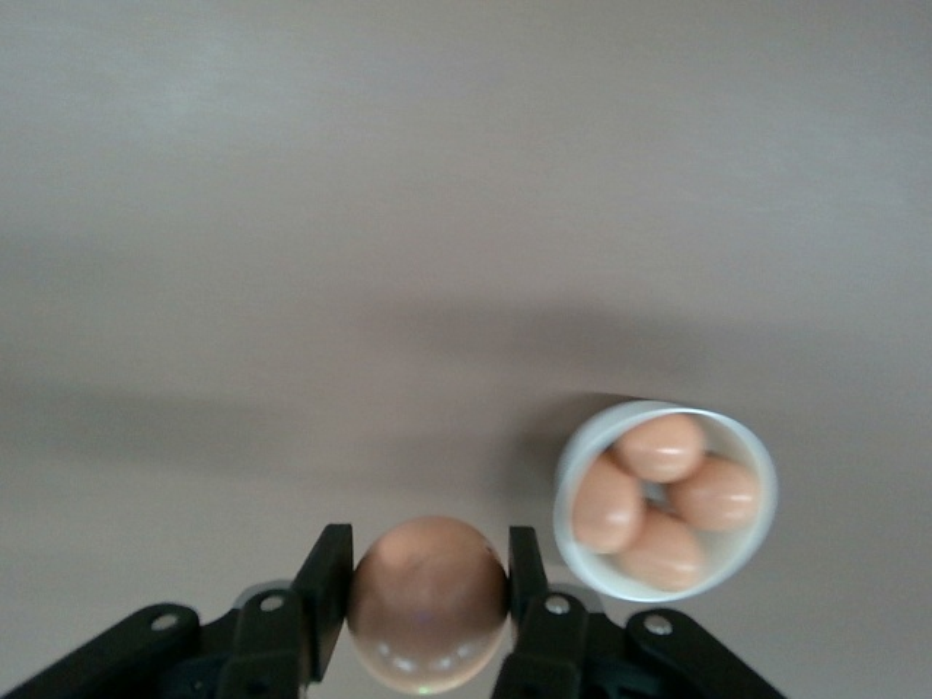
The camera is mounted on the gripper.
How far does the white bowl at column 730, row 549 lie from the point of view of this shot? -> 0.326 m
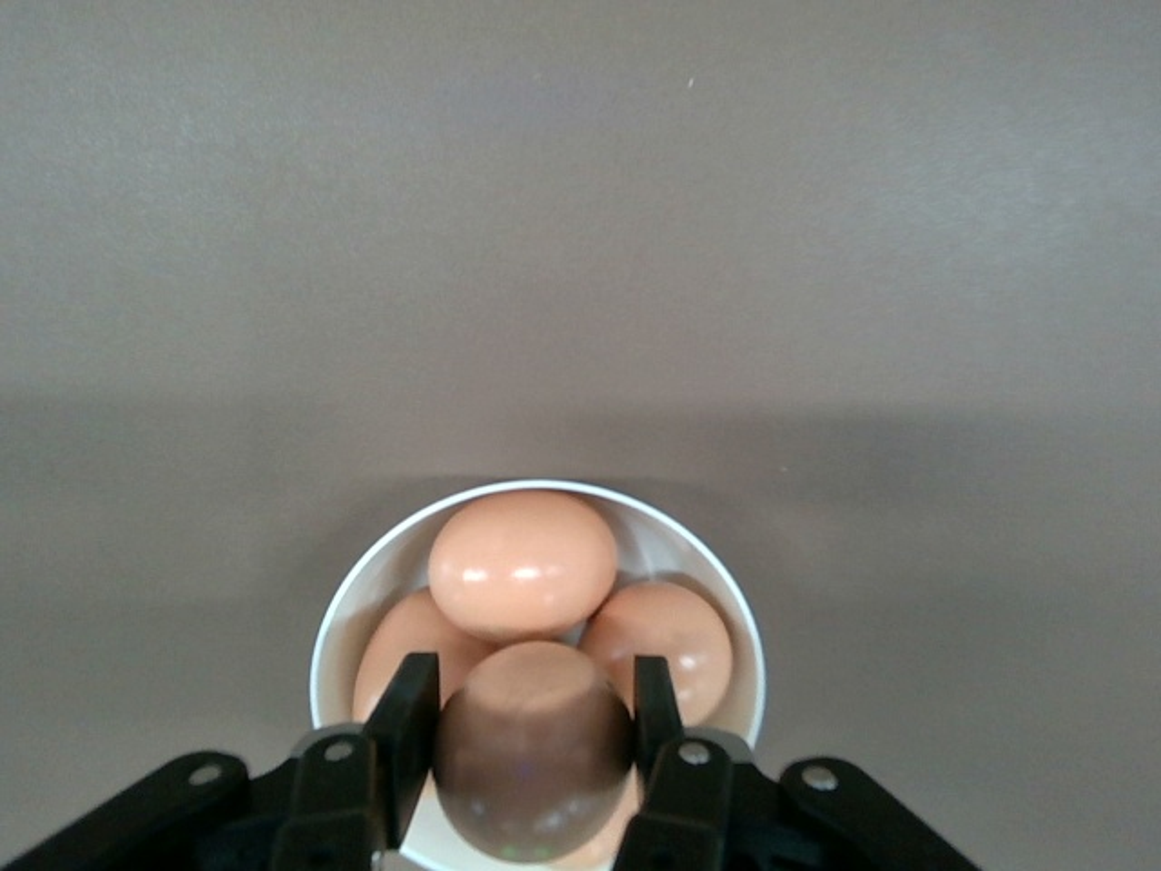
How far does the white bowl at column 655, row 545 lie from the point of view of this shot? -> 0.202 m
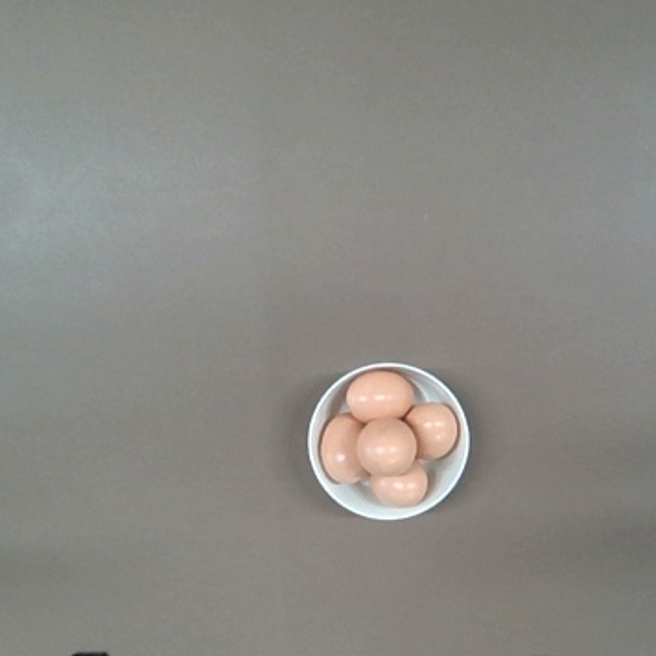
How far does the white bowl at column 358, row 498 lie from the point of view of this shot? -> 0.548 m
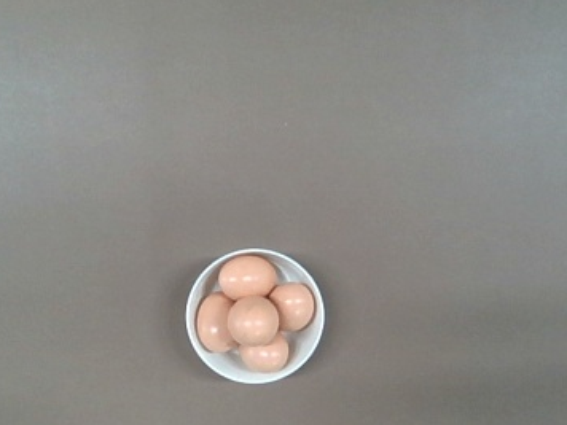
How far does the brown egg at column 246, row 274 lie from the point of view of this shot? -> 0.525 m
